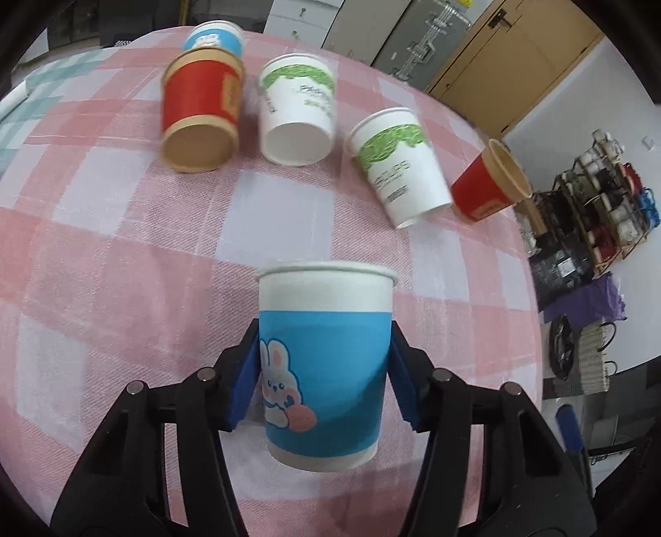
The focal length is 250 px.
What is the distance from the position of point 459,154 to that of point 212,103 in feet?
1.153

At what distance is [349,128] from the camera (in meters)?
0.247

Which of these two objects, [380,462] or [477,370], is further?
[477,370]

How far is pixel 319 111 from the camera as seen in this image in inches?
6.16

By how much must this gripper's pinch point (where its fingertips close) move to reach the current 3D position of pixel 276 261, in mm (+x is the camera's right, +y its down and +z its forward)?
(-30, -34, 30)

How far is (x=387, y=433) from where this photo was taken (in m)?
0.139

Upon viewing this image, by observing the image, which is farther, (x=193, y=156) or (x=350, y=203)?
(x=350, y=203)

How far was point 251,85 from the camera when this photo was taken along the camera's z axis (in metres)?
0.224

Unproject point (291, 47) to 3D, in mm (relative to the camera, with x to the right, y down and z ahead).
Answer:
(-53, -341, 301)

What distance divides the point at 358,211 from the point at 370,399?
0.147 m

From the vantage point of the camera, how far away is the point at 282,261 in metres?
0.162

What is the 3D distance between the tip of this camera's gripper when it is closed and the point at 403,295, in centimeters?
8.2

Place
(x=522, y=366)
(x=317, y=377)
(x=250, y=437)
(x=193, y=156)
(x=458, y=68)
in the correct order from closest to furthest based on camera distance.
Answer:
(x=317, y=377), (x=250, y=437), (x=193, y=156), (x=522, y=366), (x=458, y=68)

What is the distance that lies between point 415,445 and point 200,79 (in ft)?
0.974

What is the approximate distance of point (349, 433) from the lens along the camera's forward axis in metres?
0.081

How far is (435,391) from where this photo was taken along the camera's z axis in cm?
7.0

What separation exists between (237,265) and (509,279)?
1.002ft

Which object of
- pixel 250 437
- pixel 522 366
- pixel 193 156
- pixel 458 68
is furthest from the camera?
pixel 458 68

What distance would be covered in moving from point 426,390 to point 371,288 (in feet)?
0.134

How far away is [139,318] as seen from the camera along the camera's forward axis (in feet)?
0.378

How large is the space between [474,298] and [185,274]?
245 millimetres

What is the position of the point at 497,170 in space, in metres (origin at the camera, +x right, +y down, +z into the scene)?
(0.164, -0.084, 0.189)

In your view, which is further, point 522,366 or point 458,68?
point 458,68

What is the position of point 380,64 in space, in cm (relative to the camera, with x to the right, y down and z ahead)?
(32.2, -111.3, 111.2)

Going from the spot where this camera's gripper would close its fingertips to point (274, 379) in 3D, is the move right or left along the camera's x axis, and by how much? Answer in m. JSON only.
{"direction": "left", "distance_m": 0.018}

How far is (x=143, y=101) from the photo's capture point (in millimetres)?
170

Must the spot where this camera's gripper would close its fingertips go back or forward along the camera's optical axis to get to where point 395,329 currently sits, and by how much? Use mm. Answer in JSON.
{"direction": "back", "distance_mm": 25}
